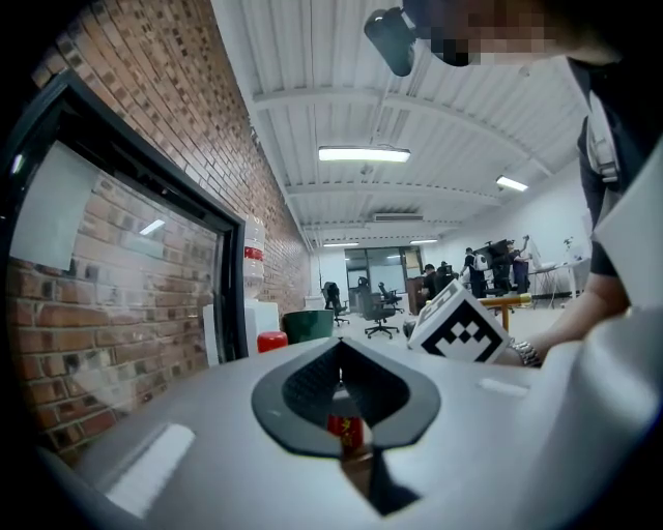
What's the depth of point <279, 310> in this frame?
1.84m
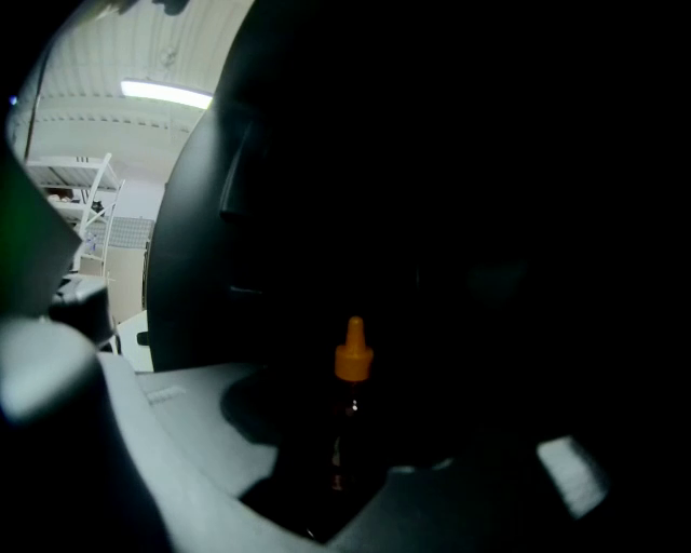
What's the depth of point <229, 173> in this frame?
0.09m
